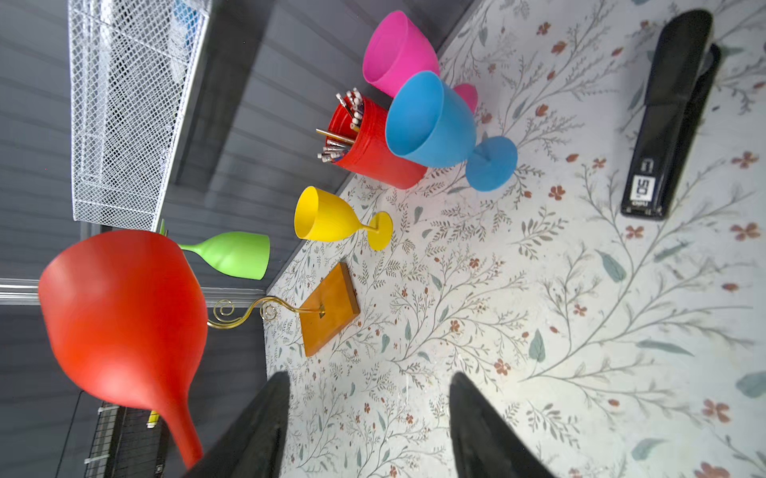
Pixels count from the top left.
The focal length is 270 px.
> Does the red pencil cup at 373,152 fail to be farther from the lens than the black stapler at 667,124?
no
> If this image were rotated a full 360 degrees, on which side of the red pencil cup at 373,152 would the black stapler at 667,124 be, left or right?
right
> For the black stapler at 667,124 to come early in a sideways sweep across the picture, which side should the sweep start on, left or right?
right
